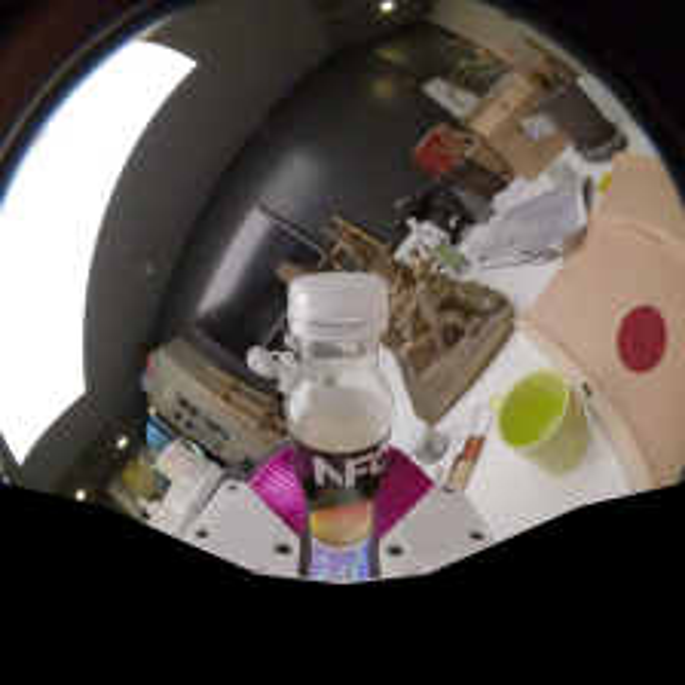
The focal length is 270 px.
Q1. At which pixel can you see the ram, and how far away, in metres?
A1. I can't tell, because I don't see any ram.

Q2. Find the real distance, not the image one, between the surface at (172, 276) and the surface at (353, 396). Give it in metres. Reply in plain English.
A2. roughly 3.28 metres

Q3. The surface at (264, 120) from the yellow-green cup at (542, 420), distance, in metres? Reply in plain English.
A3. They're about 3.07 metres apart.

